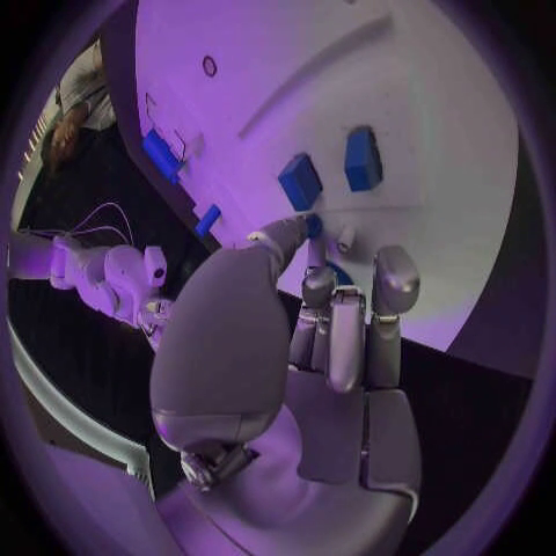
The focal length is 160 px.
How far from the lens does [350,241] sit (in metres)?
0.099

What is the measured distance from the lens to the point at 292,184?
0.249ft

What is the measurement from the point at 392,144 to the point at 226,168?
0.135 m

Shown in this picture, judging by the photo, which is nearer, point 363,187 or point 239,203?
point 363,187

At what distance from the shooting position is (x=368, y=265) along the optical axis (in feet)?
0.388

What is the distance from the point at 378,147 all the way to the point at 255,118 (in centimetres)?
7.1

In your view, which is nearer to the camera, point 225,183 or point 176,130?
point 176,130

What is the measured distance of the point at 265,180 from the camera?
4.43 inches

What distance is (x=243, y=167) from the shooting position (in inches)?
4.59

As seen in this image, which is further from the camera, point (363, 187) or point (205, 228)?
point (205, 228)

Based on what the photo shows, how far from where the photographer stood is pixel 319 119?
5.8cm

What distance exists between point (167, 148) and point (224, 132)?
111 millimetres

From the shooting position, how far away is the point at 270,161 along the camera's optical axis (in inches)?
3.79

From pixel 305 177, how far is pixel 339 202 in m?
0.026

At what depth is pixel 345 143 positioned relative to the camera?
0.058 metres

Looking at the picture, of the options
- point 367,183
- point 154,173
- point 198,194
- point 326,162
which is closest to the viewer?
point 367,183

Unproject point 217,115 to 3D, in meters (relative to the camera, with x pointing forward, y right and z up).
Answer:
(0.087, -0.047, 0.098)

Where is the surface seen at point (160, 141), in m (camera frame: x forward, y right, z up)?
(0.132, -0.149, 0.137)

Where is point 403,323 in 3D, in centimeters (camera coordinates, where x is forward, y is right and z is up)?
(14.3, 14.3, -4.2)

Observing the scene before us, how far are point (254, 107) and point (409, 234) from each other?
0.360 feet

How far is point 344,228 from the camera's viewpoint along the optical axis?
105mm

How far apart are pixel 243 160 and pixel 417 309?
0.618 feet

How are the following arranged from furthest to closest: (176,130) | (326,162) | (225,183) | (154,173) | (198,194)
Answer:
(154,173) > (198,194) > (225,183) > (176,130) > (326,162)
